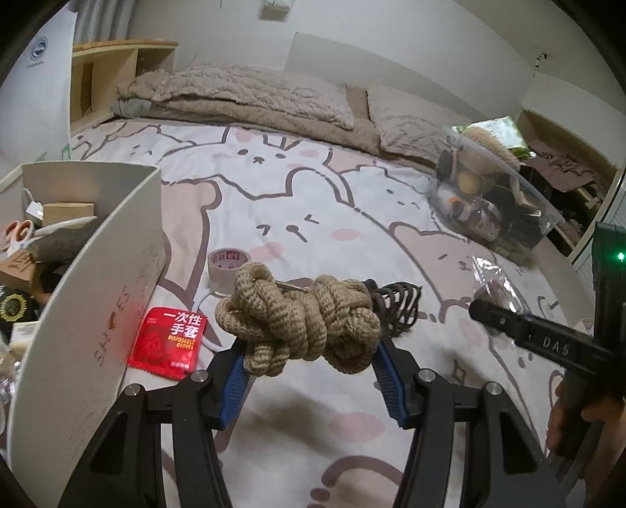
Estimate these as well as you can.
- I need to know: is the white open box located at (105, 296) over 0.25 m from the camera? Return a boolean.
- False
- What's the length of the vector from the white open box located at (105, 296) to the surface at (195, 195)? Give it in meters.
- 0.259 m.
- So how far is the surface at (381, 108) from the surface at (214, 236)? Give it in meters.
- 0.859 m.
- Find the difference in distance from the camera, the surface at (214, 236) versus the surface at (360, 330). Give it in meters.
- 0.189 m.
